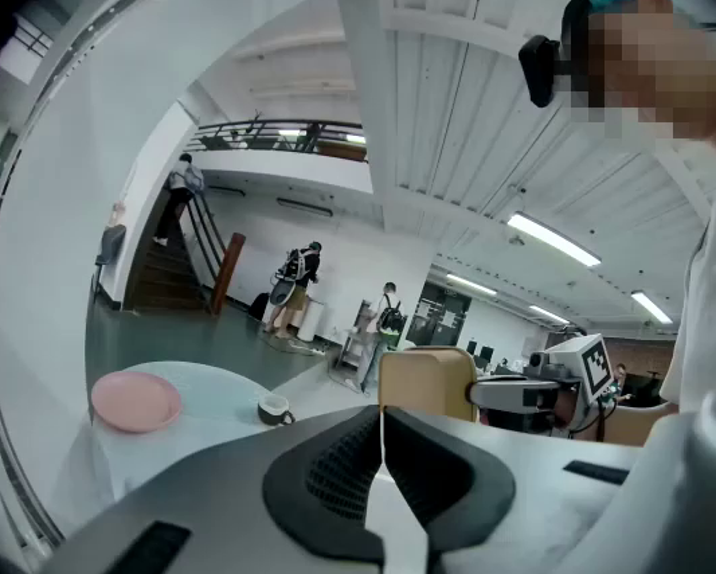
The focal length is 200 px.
The spot at x=372, y=276 is at a depth of 12.7 ft.
Between the spot at x=293, y=367 and the spot at x=211, y=304, the one that lies farther from the camera is the spot at x=211, y=304.
The camera depth at the spot at x=320, y=387 is 8.5 ft.
